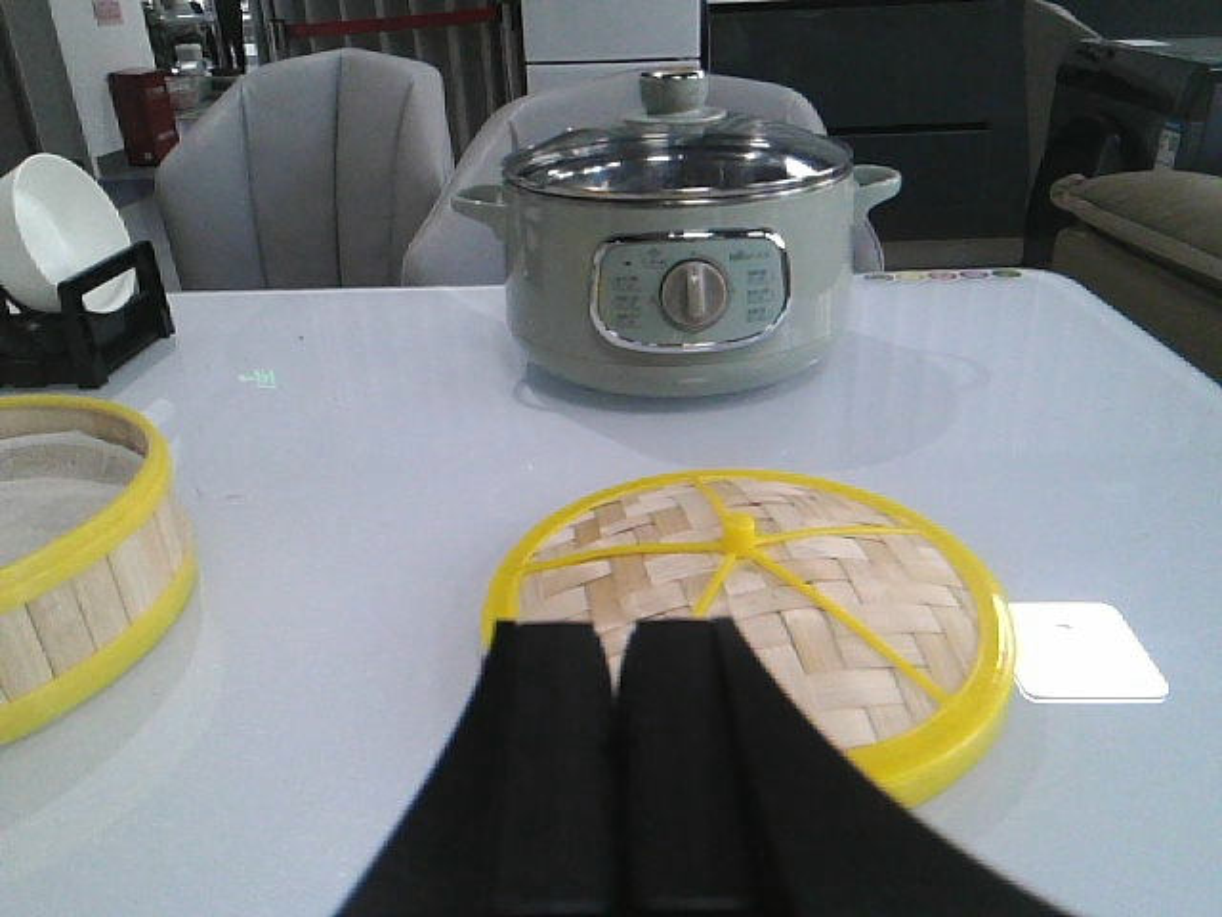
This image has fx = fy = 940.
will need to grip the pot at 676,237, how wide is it Roughly 257 mm.
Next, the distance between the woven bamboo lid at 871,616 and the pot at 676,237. Around 268 mm, point to point.
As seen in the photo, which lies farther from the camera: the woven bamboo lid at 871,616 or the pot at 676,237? the pot
